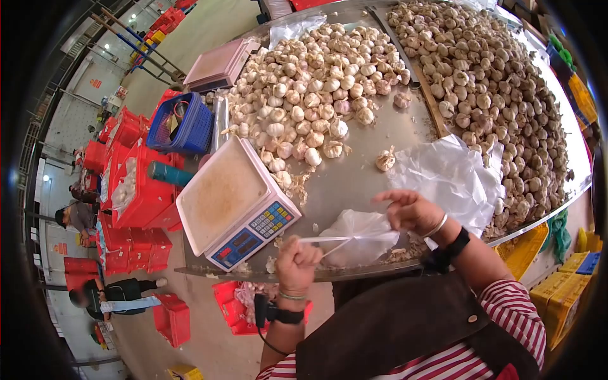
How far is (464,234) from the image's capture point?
26.0 centimetres

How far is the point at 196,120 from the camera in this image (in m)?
0.604

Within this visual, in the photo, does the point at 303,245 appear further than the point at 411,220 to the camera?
Yes

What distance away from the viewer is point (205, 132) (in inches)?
26.56

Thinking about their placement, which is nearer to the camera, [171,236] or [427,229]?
[427,229]

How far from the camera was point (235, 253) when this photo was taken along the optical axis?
0.546m

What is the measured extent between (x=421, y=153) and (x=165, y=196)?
4.316 ft

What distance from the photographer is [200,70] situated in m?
0.673

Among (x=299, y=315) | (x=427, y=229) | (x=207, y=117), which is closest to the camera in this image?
(x=427, y=229)

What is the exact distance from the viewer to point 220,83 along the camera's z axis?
0.689 metres

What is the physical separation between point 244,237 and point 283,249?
0.787 feet

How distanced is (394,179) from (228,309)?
133.9cm

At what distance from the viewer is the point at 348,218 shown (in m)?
0.399

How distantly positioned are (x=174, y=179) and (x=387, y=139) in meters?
0.724

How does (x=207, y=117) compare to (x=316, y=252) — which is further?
(x=207, y=117)

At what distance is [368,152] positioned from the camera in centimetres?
54.1

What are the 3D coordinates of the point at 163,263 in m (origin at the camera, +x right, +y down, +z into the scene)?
(-1.646, 0.801, 1.592)

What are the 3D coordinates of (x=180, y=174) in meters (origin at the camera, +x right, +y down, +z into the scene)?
(-0.484, -0.063, 0.603)

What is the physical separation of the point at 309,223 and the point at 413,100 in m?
0.523

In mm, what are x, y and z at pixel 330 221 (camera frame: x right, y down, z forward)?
(54, 83, 536)

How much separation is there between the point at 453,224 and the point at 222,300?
4.636 feet

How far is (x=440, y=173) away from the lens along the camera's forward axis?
44.2 cm

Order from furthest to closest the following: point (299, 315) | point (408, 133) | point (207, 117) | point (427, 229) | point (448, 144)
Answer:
point (207, 117), point (408, 133), point (448, 144), point (299, 315), point (427, 229)
